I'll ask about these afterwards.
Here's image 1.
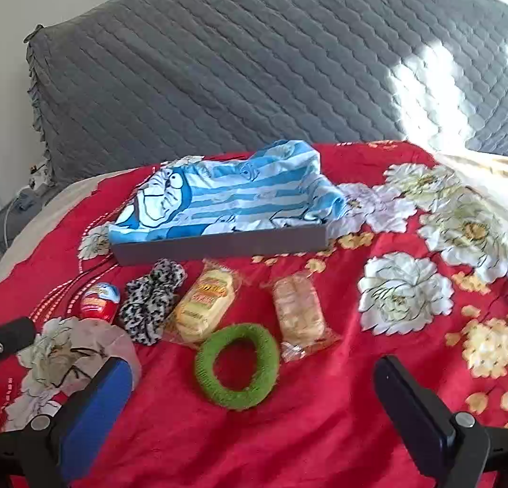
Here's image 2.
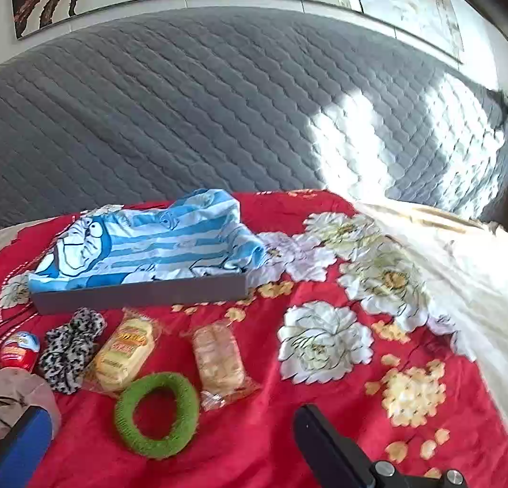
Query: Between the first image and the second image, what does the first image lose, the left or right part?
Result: Right.
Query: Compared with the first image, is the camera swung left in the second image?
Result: No.
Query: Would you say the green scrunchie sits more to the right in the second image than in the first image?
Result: No.
